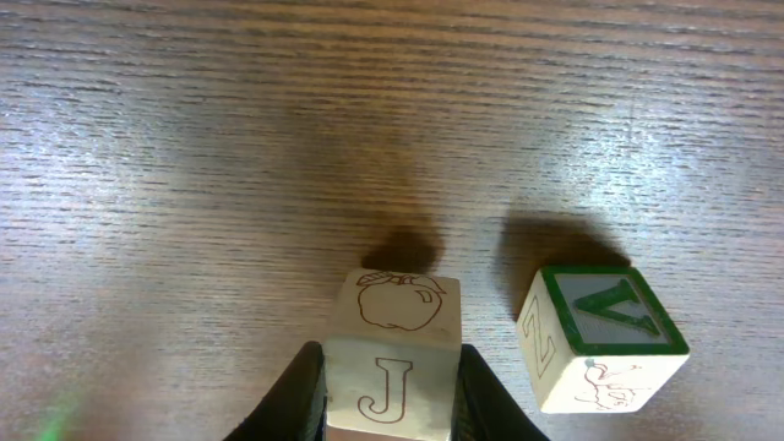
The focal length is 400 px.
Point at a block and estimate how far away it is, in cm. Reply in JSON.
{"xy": [605, 348], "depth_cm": 9.6}
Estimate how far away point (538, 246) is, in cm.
11.1
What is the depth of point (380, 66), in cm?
7.9
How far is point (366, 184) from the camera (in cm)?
9.7
